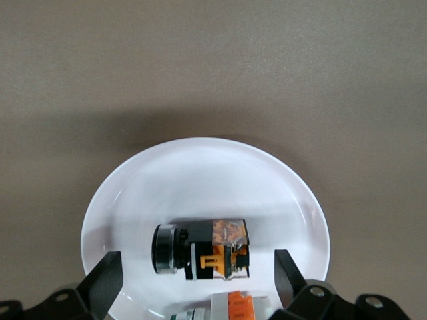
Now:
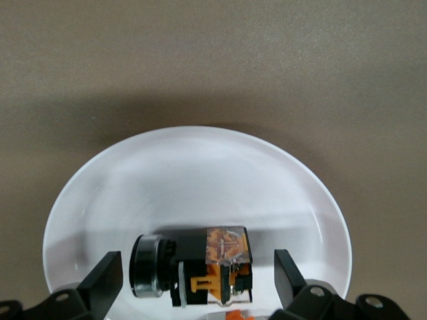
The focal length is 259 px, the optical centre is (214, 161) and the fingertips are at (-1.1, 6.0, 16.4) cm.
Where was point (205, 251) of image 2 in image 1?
[211, 236]
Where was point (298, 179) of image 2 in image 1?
[286, 180]
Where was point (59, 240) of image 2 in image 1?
[93, 228]
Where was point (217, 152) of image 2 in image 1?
[221, 158]
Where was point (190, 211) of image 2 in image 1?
[199, 205]
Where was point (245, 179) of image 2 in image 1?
[243, 179]
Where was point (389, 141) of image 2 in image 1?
[359, 150]
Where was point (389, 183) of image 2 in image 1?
[361, 183]
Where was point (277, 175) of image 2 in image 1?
[270, 176]
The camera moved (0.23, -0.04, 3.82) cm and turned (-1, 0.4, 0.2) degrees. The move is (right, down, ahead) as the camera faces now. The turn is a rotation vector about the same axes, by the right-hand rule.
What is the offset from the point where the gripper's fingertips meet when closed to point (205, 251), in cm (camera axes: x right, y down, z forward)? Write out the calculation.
In image 1: (211, 236)
Lens distortion: small
Corrected for the turn = (211, 236) rotated by (1, -0.4, -0.2) degrees = (209, 231)
Parallax in y = 231 − 251 = -20 px
Pixels from centre = 231 − 161 = 70 px
Depth = (focal length × move down − pixels from centre × move ahead) / parallax = (259 × (-0.04) − 70 × 3.82) / (-20) = (-10.36 − 267.4) / (-20) = -277.76 / (-20) = 13.9 cm
Right of the camera = (x − centre x) × depth / focal length = (205 − 214) × 13.9 / 259 = -0.5 cm
Down from the camera = (y − centre y) × depth / focal length = (251 − 161) × 13.9 / 259 = 4.8 cm
From the fingertips = (right, down, depth) − fingertips = (-0.5, 4.8, 13.9) − (-1.1, 6.0, 16.4) = (0.6, -1.2, -2.5) cm
Would closing now pinch that exact spot? maybe
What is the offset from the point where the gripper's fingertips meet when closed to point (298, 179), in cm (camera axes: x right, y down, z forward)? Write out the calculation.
In image 1: (286, 180)
Lens distortion: small
Corrected for the turn = (286, 180) rotated by (1, -0.4, -0.2) degrees = (284, 175)
Parallax in x = 284 − 298 = -14 px
Pixels from centre = 284 − 214 = 70 px
Depth = (focal length × move right − pixels from centre × move ahead) / parallax = (259 × 0.23 − 70 × 3.82) / (-14) = (59.57 − 267.4) / (-14) = -207.83 / (-14) = 14.8 cm
Right of the camera = (x − centre x) × depth / focal length = (298 − 214) × 14.8 / 259 = 4.8 cm
Down from the camera = (y − centre y) × depth / focal length = (179 − 161) × 14.8 / 259 = 1.0 cm
From the fingertips = (right, down, depth) − fingertips = (4.8, 1.0, 14.8) − (-1.1, 6.0, 16.4) = (5.9, -5.0, -1.6) cm
Would closing now pinch that exact spot? no
